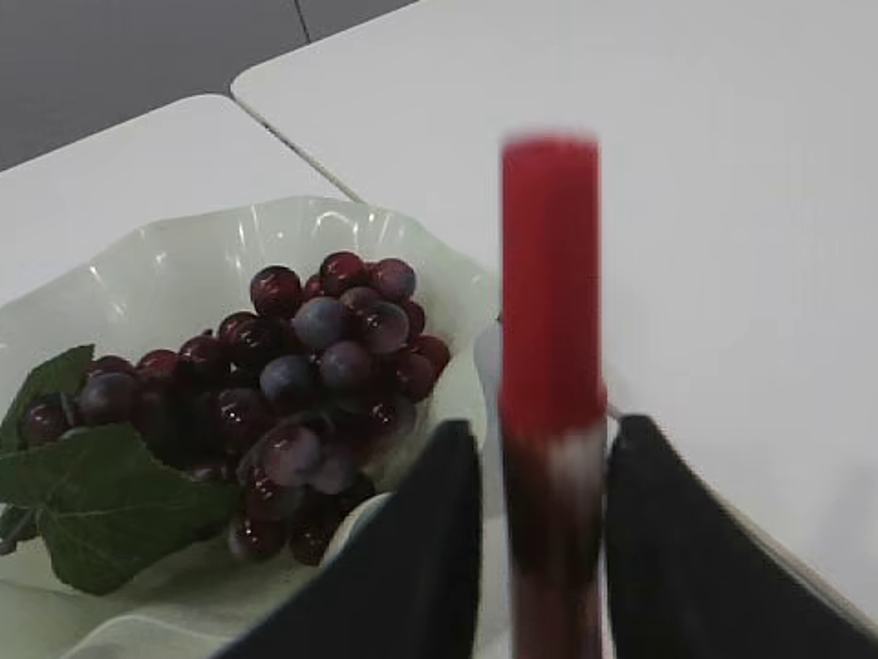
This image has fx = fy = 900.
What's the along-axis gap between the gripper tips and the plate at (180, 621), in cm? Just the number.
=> 9.0
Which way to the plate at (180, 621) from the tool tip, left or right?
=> left
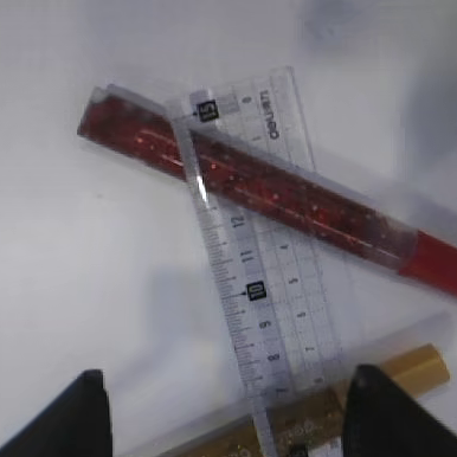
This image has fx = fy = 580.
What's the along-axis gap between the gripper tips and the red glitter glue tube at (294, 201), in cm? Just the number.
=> 5.4
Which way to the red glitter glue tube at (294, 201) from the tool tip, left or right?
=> right
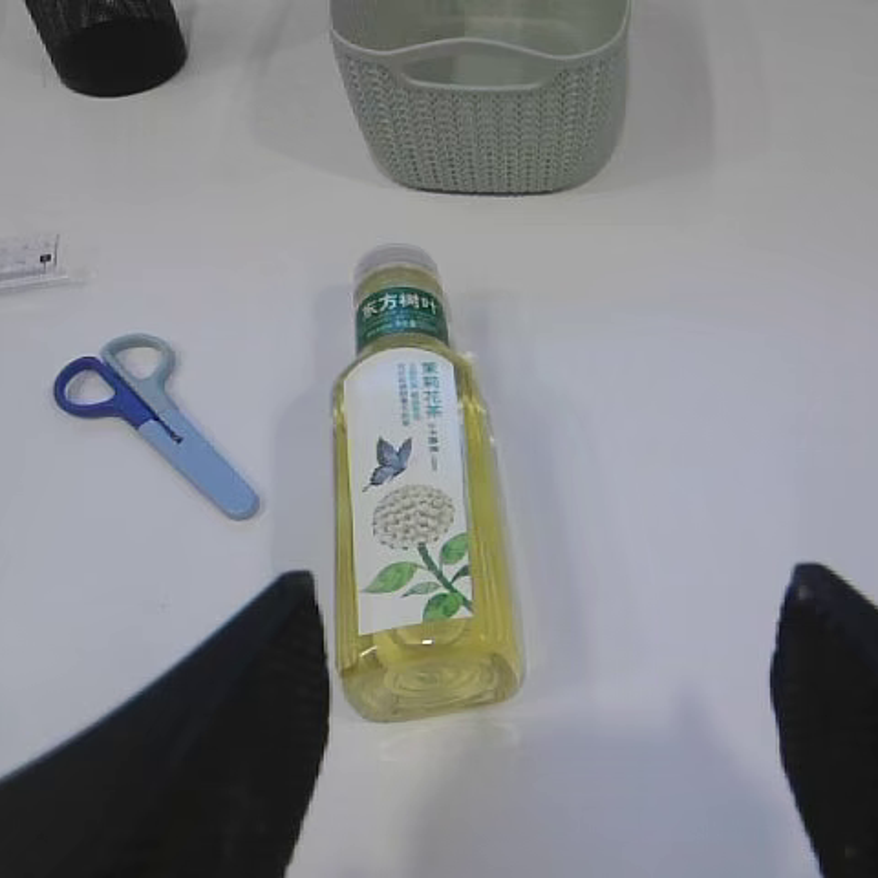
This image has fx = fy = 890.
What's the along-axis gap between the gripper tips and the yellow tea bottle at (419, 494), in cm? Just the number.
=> 17.6
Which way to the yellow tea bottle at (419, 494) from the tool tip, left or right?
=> left
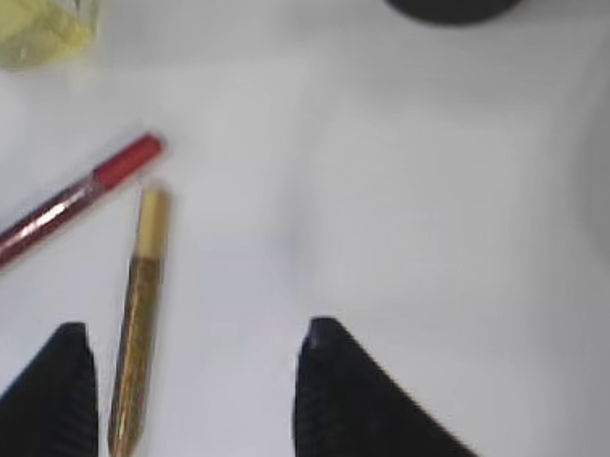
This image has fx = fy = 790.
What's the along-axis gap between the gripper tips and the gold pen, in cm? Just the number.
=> 19.7
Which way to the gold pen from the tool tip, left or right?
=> left
